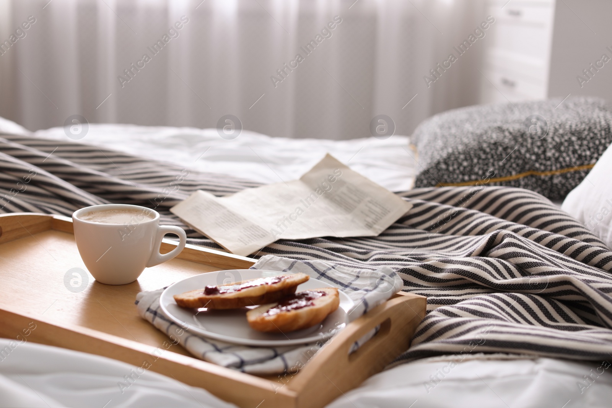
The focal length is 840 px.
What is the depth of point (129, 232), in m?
0.93
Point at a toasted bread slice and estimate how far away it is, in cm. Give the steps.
Pixel: (242, 293)
Opposite edges: (176, 303), (307, 279)
Size in pixels = √((307 - 176)² + (303 - 279)²) = 133 px
True size ≈ 13.4 cm
Depth = focal length × true size / size in pixels = 840 × 13.4 / 133 = 84.6 cm
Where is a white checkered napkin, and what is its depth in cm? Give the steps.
Pixel: (277, 356)
Opposite edges: (169, 343), (402, 282)
Size in pixels = √((402 - 169)² + (343 - 282)²) = 241 px
True size ≈ 23.9 cm
Depth = focal length × true size / size in pixels = 840 × 23.9 / 241 = 83.3 cm
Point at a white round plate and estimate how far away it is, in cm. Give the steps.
Pixel: (238, 317)
Opposite edges: (159, 302), (346, 322)
Size in pixels = √((346 - 159)² + (322 - 302)²) = 188 px
True size ≈ 18.9 cm
Depth = focal length × true size / size in pixels = 840 × 18.9 / 188 = 84.4 cm
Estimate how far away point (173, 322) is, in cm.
82.7
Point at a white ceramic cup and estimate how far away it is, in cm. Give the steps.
Pixel: (122, 243)
Opposite edges: (77, 243), (186, 241)
Size in pixels = √((186 - 77)² + (243 - 241)²) = 109 px
True size ≈ 12.2 cm
Depth = focal length × true size / size in pixels = 840 × 12.2 / 109 = 94.0 cm
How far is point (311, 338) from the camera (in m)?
0.80
